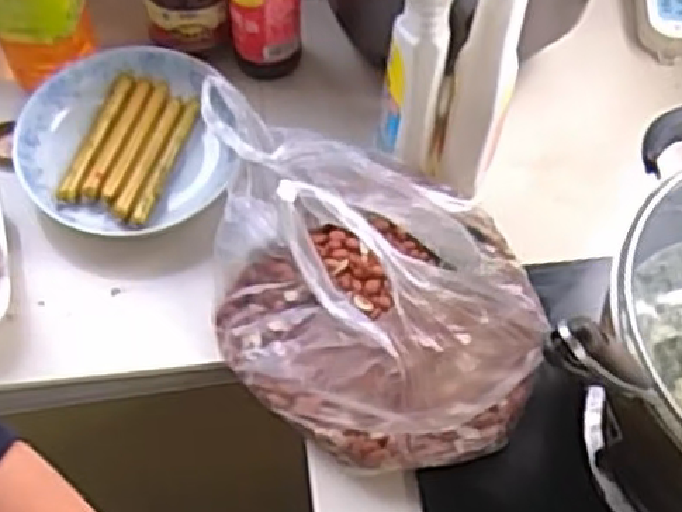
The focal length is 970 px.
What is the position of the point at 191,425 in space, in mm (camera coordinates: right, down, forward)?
(-149, 169, 960)

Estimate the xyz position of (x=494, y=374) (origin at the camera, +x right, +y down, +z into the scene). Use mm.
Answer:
(109, 85, 692)

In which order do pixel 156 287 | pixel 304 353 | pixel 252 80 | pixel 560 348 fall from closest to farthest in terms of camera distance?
pixel 560 348
pixel 304 353
pixel 156 287
pixel 252 80

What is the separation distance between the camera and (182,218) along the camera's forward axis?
2.557ft

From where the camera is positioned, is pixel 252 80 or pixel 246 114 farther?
pixel 252 80

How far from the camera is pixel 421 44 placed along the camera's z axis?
0.670 meters

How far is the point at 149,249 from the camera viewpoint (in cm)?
80.6

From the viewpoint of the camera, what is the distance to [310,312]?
0.709m

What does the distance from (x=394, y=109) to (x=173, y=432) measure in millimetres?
419

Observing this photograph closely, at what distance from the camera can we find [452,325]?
64.0cm

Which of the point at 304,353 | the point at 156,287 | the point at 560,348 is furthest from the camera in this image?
the point at 156,287

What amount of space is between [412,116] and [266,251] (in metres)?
0.150

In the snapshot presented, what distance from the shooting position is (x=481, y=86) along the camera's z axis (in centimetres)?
73.5

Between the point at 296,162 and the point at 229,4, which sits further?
the point at 229,4

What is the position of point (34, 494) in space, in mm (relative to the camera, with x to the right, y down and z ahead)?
(-123, 96, 386)

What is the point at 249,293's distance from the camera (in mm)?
730

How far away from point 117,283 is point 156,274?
4.2 cm

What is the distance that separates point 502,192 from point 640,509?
293 mm

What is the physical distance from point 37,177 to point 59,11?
137 millimetres

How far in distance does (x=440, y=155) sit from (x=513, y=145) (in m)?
0.102

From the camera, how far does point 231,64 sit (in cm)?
87.8

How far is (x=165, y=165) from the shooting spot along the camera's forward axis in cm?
80.1

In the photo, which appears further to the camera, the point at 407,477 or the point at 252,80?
the point at 252,80
